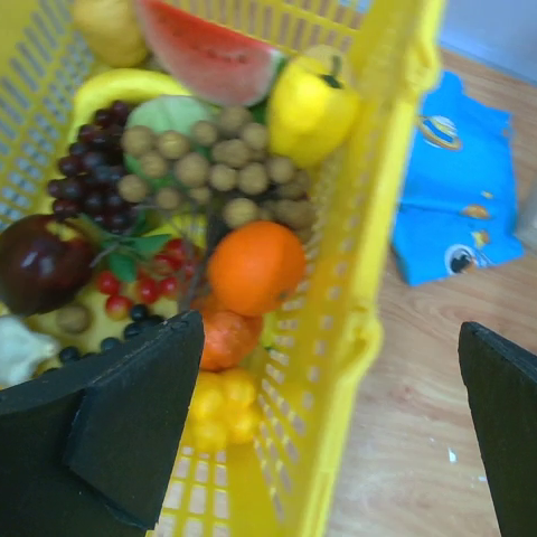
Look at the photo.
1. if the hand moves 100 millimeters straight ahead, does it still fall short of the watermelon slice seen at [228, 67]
Yep
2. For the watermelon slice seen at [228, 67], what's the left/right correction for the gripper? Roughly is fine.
0.10 meters to the left, more or less.
